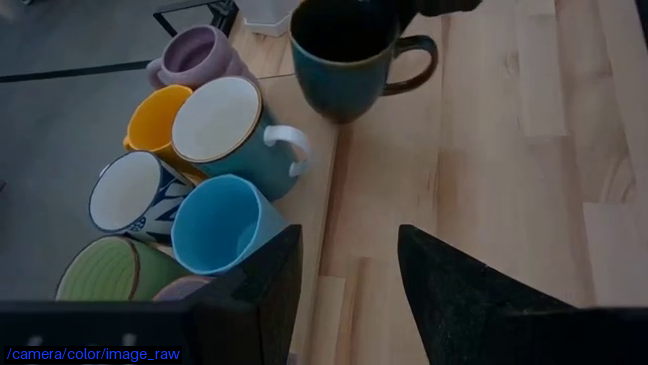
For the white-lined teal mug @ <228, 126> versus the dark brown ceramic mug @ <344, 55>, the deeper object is the dark brown ceramic mug.
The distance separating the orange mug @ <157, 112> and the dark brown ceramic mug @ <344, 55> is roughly 22.5 cm.
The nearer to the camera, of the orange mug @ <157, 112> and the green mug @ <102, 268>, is the green mug.
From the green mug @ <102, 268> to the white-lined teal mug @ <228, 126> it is 16.2 cm.
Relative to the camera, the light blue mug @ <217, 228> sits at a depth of 31.8 cm.
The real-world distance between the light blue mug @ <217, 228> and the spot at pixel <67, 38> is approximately 368.0 cm.
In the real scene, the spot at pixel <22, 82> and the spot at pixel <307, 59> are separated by 371.3 cm, point to point.
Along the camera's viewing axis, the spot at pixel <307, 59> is 28.2 cm out.
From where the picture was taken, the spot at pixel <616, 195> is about 32.1 cm away.
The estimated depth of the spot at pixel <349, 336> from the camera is 33.7 cm.
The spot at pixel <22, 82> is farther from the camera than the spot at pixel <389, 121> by 237.5 cm.
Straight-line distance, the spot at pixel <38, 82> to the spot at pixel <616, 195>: 373.8 cm.
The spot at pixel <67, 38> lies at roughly 291.5 cm from the camera.
